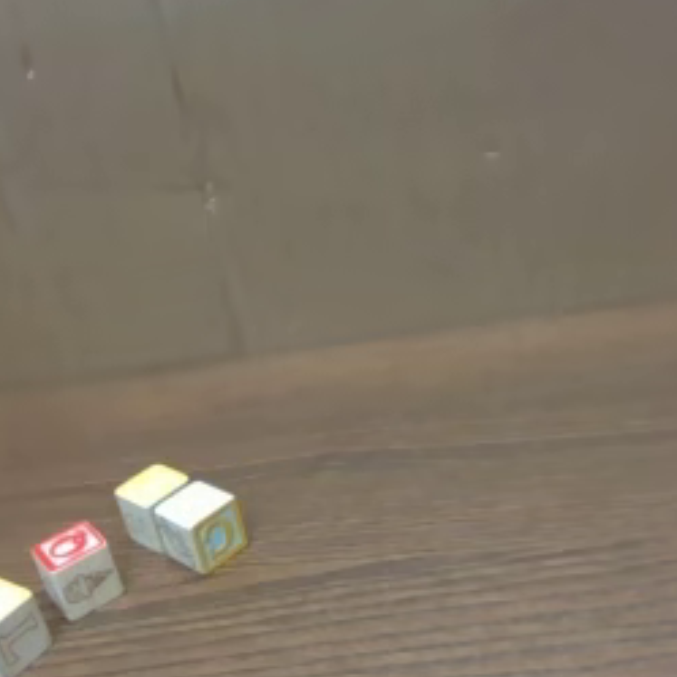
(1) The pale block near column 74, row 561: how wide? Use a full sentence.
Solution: To fit around the pale block near column 74, row 561, the fingers should spread 3.3 cm.
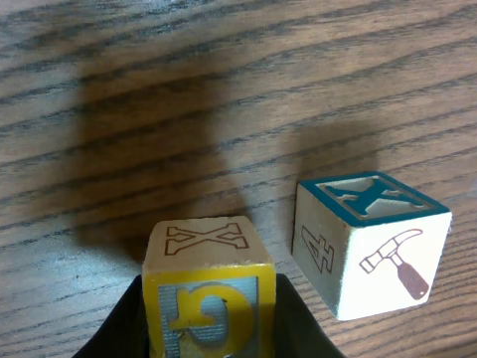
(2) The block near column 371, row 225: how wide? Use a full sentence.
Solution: To fit around the block near column 371, row 225, the fingers should spread 4.4 cm.
